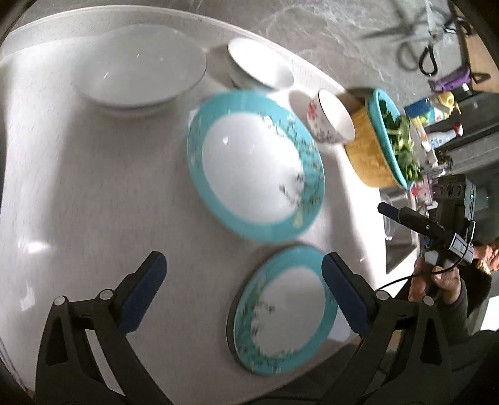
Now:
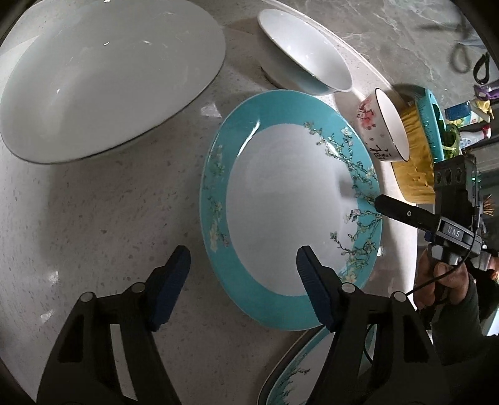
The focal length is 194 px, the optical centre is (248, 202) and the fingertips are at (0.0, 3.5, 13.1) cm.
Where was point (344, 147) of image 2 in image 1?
[290, 129]
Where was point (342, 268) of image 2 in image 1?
[292, 213]
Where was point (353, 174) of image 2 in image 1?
[298, 149]
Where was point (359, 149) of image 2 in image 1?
[301, 130]
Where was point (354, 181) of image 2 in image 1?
[299, 154]
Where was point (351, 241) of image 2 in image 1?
[299, 196]
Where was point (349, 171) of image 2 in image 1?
[295, 146]
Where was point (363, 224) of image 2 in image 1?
[308, 185]
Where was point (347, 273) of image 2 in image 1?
[296, 217]
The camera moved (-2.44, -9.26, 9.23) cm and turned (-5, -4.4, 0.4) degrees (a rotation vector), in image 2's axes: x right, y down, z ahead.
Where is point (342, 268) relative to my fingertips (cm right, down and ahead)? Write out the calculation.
Match in image 1: (292, 213)
Lens distortion: too large to triangulate
Depth by eye: about 19.2 cm
Right of the camera: about 10.7 cm
Down from the camera: about 7.5 cm
From the fingertips = (right, down, depth) - fingertips = (10.7, 7.5, 19.2) - (0.0, 3.5, 13.1) = (10.7, 4.0, 6.1) cm
Would the fingertips close on that exact spot? no
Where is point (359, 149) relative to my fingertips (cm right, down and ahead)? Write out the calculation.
Match in image 1: (301, 130)
Lens distortion: noticeable, but triangulation still works here
Corrected for the turn = (301, 130) rotated by (5, 4.4, -0.4) degrees = (319, 107)
Disparity in y = 107 - 149 = -42 px
Pixels from centre = 107 - 202 = -95 px
Depth = (focal length * move down - pixels from centre * move ahead) / disparity = (194 * (-9.26) - (-95) * 9.23) / (-42) = (-1796.44 - (-876.85)) / (-42) = -919.59 / (-42) = 21.9 cm
Right of the camera: about 14.7 cm
Down from the camera: about -7.1 cm
From the fingertips = (right, down, depth) - fingertips = (14.7, -7.1, 21.9) - (0.0, 3.5, 13.1) = (14.7, -10.6, 8.8) cm
Would the fingertips close on that exact spot? no
